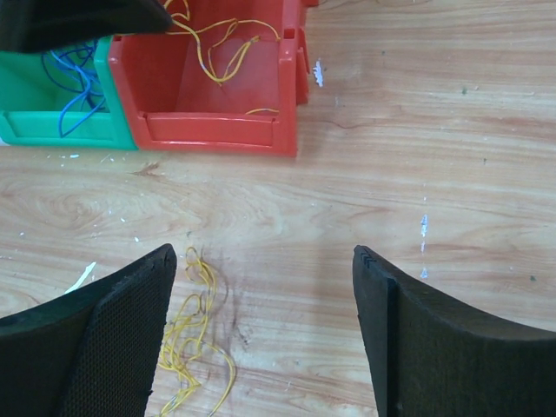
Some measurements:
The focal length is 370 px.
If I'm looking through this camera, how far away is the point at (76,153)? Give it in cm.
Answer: Depth: 32.3 cm.
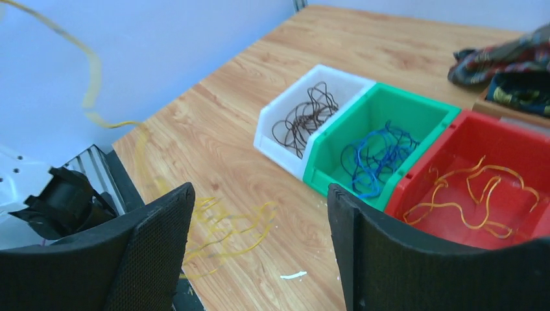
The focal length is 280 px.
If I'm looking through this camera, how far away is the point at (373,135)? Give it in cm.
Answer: Depth: 45.0 cm.
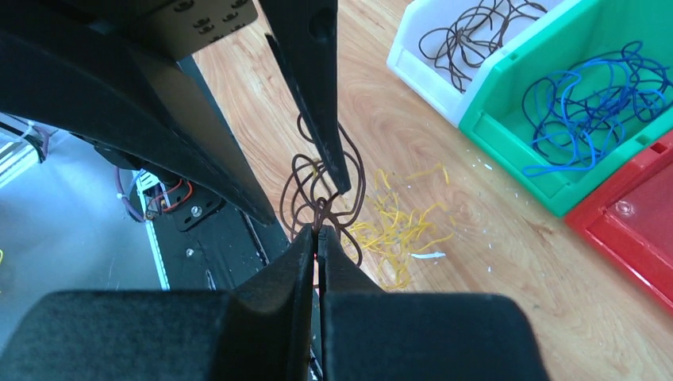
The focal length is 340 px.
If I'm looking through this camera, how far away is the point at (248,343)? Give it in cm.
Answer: Depth: 4.2 cm.
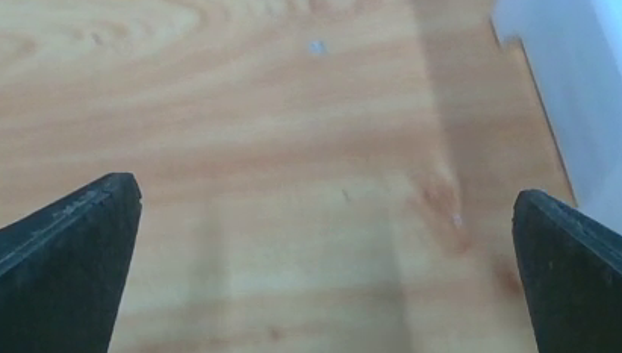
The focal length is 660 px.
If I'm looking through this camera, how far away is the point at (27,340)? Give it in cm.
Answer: Depth: 10.2 cm.
